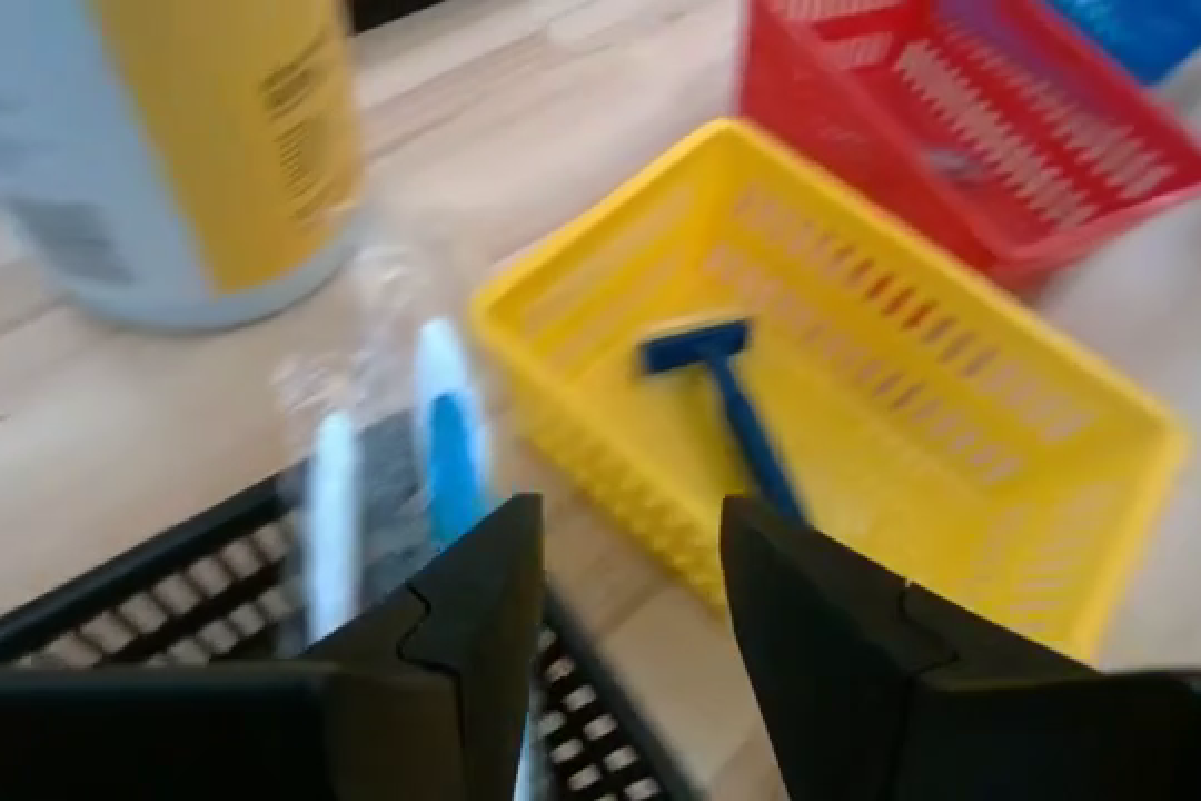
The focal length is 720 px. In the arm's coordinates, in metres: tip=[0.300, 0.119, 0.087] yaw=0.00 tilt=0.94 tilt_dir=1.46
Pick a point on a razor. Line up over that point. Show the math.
Razor: pixel (755, 446)
Where the gripper would land: (587, 622)
Error right in the picture ≈ 0.055 m
Error up in the picture ≈ 0.062 m
Picture right, in the arm's axes = (cos(yaw), sin(yaw)) = (cos(0.00), sin(0.00)) = (1.000, 0.000)
Picture up, in the arm's axes = (-sin(yaw), cos(yaw)) = (0.000, 1.000)
Move = error right × picture right + error up × picture up = 0.055 × (1.000, 0.000) + 0.062 × (0.000, 1.000) = (0.055, 0.062) m
Goal = tip + move = (0.300, 0.119) + (0.055, 0.062) = (0.355, 0.181) m
Distance to move = √(0.055² + 0.062²) = 0.083 m
Lined up to begin with (within 0.02 m)? 0.083 ≥ 0.02, so no
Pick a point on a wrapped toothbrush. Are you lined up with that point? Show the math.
Wrapped toothbrush: pixel (437, 455)
Where the gripper would land: (587, 622)
Error right in the picture ≈ -0.033 m
Error up in the picture ≈ 0.030 m
Picture right, in the arm's axes = (cos(yaw), sin(yaw)) = (cos(0.00), sin(0.00)) = (1.000, 0.000)
Picture up, in the arm's axes = (-sin(yaw), cos(yaw)) = (0.000, 1.000)
Move = error right × picture right + error up × picture up = -0.033 × (1.000, 0.000) + 0.030 × (0.000, 1.000) = (-0.033, 0.030) m
Goal = tip + move = (0.300, 0.119) + (-0.033, 0.030) = (0.267, 0.149) m
Distance to move = √((-0.033)² + 0.030²) = 0.045 m
Lined up (within 0.02 m)? 0.045 ≥ 0.02, so no
